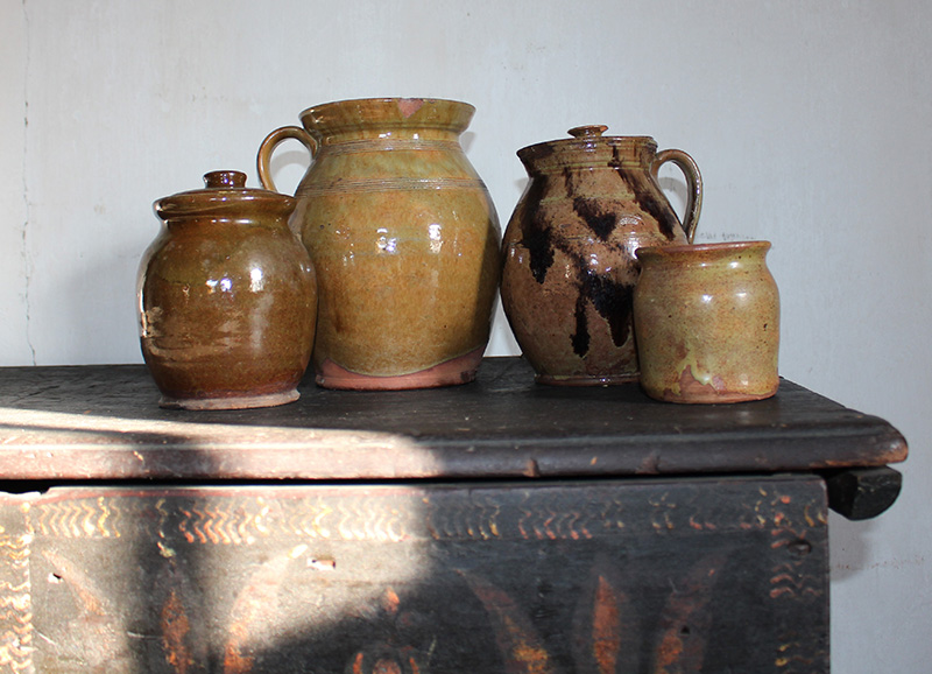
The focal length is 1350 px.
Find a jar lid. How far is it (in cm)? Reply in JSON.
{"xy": [587, 149], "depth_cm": 113.9}
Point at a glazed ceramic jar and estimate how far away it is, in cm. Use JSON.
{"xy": [395, 243], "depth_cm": 113.1}
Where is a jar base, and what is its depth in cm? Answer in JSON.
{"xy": [402, 381], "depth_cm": 116.7}
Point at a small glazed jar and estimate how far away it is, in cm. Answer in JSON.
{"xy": [226, 297], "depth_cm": 105.2}
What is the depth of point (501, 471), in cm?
93.6
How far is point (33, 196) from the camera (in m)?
1.424
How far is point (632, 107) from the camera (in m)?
1.391
